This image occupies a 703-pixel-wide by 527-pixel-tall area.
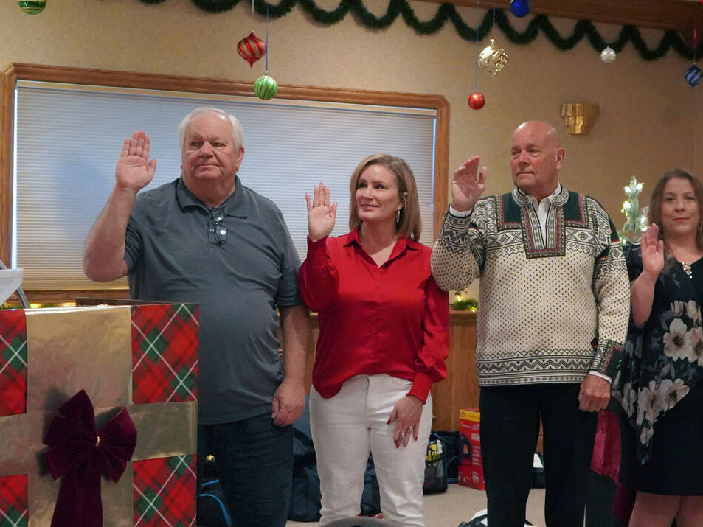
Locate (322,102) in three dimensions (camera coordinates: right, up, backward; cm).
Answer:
(-17, 94, -793)

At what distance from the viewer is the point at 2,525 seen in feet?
7.08

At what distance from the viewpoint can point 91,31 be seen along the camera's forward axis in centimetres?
721

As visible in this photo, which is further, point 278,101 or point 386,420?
point 278,101

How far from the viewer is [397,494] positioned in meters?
3.83

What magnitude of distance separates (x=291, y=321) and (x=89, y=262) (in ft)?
1.99

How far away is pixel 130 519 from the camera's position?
7.54 feet

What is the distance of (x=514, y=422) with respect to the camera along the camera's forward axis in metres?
3.88

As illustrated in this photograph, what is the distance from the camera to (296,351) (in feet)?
12.1

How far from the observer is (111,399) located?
227cm

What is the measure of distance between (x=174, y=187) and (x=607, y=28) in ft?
19.4

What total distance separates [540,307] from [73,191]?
158 inches

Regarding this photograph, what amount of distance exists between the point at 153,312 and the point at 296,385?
130cm

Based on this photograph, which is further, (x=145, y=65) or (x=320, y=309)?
(x=145, y=65)

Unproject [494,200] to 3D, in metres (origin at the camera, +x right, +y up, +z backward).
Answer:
(0.42, 0.19, -3.95)

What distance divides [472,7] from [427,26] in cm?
36

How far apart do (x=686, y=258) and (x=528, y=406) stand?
0.71 m

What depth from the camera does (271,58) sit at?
7720mm

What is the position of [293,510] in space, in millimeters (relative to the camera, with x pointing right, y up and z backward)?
(-248, -1080, -6005)

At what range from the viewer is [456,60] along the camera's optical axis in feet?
27.4

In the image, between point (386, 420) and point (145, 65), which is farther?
point (145, 65)
